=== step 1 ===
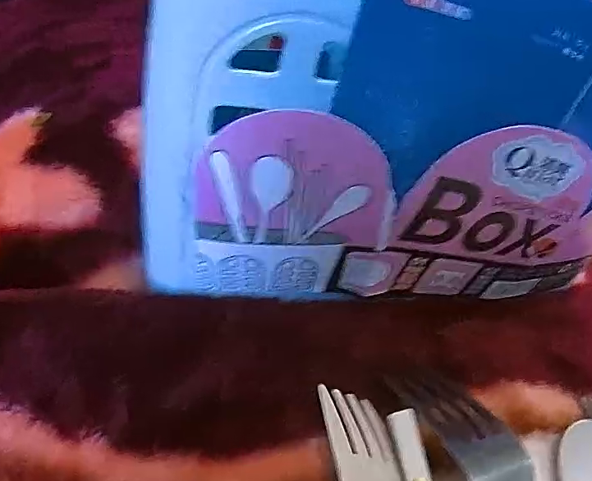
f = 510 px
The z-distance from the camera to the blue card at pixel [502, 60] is 11.3 centimetres.
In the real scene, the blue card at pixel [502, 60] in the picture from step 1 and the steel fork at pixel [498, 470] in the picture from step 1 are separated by 10.7 centimetres, point to point.
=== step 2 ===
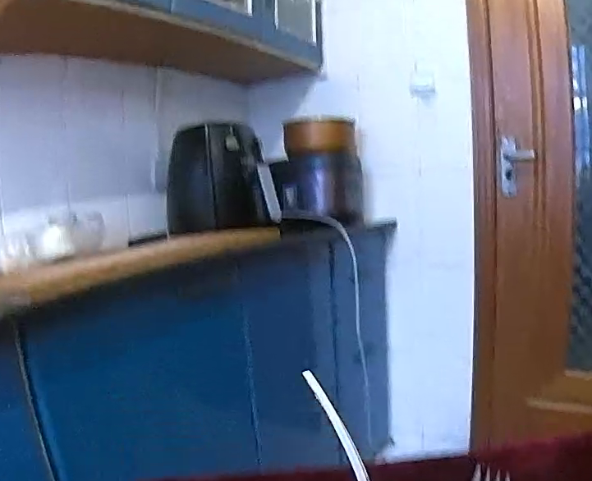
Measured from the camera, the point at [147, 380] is 75.1 centimetres away.
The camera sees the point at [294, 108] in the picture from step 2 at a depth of 177.9 centimetres.
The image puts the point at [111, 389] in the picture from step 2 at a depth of 68.5 centimetres.
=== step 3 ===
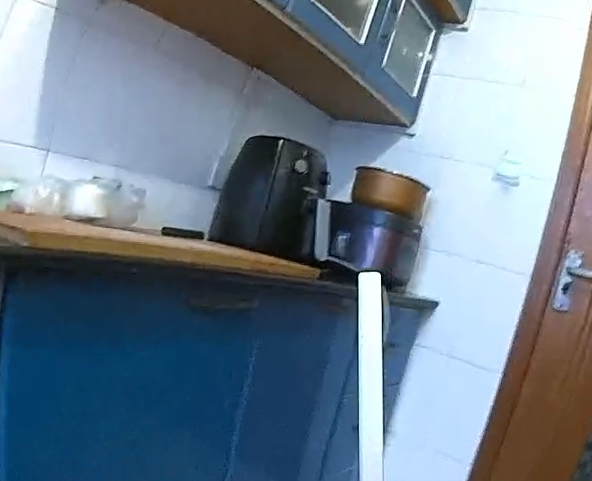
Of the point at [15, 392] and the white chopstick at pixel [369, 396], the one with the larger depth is the point at [15, 392].
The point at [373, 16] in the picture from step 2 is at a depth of 161.2 centimetres.
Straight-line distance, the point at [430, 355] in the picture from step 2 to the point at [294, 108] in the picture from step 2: 98.3 centimetres.
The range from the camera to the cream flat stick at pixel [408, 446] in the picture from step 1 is 12.6 centimetres.
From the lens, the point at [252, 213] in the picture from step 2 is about 129.1 centimetres away.
